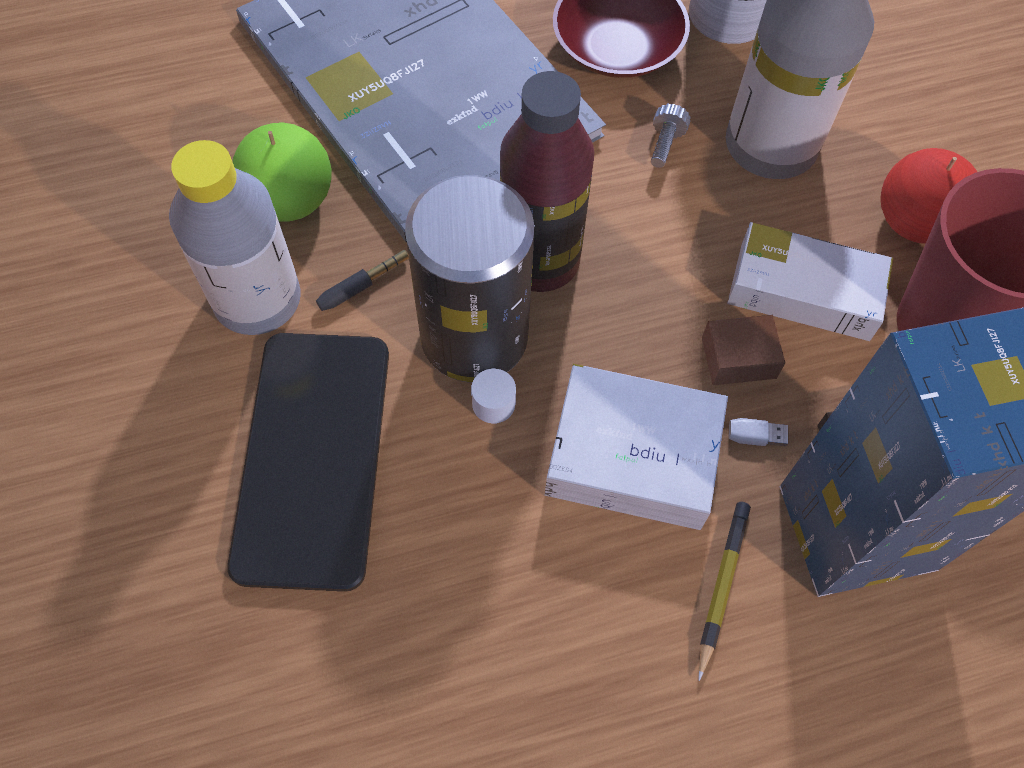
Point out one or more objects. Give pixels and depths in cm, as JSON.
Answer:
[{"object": "plug", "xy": [758, 432], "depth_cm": 59.2}, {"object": "pencil", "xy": [723, 584], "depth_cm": 55.4}]

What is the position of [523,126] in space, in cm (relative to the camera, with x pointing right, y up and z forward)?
(0.6, 13.4, 53.2)

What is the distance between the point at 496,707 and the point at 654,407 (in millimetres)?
184

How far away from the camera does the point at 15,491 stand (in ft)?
1.902

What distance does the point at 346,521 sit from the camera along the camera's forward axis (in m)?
0.566

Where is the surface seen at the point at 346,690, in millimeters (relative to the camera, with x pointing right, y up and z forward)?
(-87, -161, 534)

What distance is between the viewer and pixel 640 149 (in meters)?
0.692

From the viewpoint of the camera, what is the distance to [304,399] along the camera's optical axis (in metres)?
0.598

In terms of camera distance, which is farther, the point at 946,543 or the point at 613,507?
the point at 613,507

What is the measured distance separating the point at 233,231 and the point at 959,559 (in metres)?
0.437

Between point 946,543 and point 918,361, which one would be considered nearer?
point 918,361

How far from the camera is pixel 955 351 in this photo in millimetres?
416

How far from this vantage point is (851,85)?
28.30 inches

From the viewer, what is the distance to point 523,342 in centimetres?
60.2

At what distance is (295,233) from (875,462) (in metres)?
0.387

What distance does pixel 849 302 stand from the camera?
2.007ft

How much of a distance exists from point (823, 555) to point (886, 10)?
0.437 metres

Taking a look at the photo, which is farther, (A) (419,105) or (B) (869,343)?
(A) (419,105)
